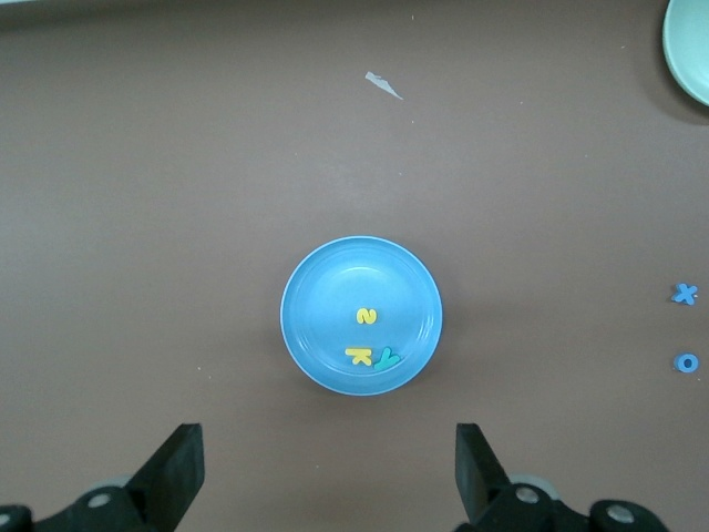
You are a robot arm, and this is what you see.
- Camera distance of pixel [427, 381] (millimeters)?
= 553
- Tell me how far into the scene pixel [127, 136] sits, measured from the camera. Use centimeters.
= 54.2
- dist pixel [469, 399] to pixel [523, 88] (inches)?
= 15.7
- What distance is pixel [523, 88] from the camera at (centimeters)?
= 52.7
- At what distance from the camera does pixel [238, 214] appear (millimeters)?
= 545
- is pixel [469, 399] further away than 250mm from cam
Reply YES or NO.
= YES
